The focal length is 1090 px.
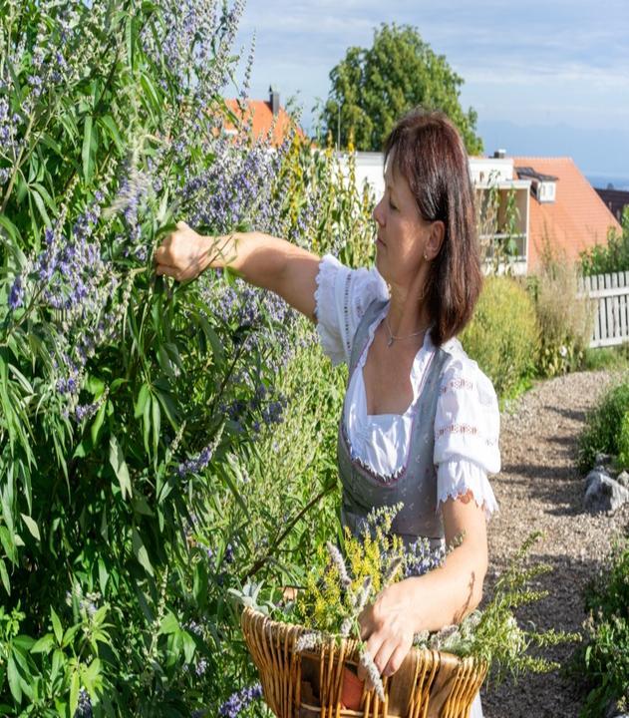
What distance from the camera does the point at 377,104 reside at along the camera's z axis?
5272 cm

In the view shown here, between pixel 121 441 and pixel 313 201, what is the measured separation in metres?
3.13

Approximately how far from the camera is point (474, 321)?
10297 mm

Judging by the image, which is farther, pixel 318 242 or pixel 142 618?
pixel 318 242

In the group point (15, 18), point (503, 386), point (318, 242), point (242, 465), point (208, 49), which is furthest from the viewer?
point (503, 386)

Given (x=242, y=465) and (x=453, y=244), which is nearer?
(x=453, y=244)

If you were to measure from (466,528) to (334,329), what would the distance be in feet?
2.35

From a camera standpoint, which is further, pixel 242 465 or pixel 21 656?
pixel 242 465

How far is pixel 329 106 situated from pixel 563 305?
40.3 meters

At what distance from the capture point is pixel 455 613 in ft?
6.09

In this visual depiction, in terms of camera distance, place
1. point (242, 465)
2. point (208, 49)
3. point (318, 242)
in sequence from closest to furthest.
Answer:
point (208, 49) < point (242, 465) < point (318, 242)

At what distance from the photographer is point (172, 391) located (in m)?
2.17

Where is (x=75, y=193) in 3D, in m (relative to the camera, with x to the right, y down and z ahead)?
(-0.49, -0.34, 2.23)

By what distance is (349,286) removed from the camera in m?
2.55

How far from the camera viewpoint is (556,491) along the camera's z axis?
809cm

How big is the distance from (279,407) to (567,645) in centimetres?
338

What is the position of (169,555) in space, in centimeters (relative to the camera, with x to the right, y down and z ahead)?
(-31, 43, 238)

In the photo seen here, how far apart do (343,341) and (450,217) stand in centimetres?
45

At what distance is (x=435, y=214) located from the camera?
227 cm

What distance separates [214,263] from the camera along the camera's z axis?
2.20 m

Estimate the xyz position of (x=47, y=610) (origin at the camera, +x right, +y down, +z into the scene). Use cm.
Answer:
(-56, 52, 227)

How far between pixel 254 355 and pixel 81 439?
45 centimetres

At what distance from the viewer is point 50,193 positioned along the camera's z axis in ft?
7.14
